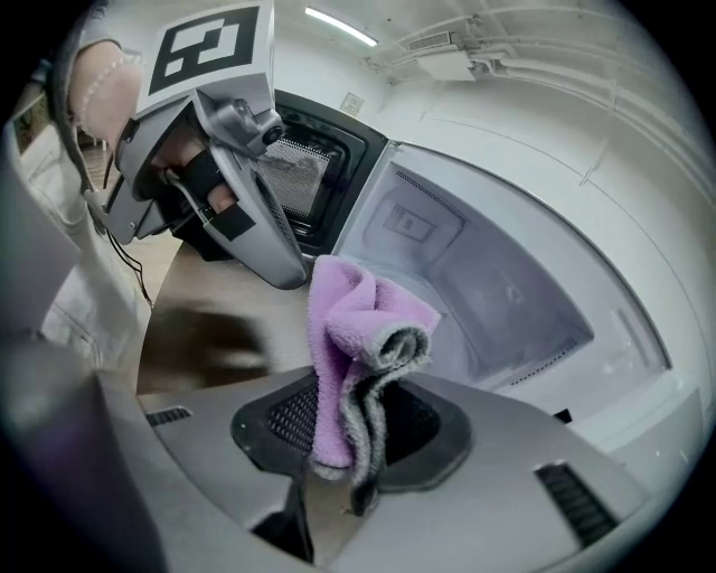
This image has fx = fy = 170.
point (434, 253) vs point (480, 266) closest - point (480, 266)
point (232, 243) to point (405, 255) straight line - 14.3 in
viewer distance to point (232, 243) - 3.2 in
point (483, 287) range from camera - 12.5 in
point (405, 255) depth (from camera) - 15.4 in
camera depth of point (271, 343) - 7.7 in
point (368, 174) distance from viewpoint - 9.0 in
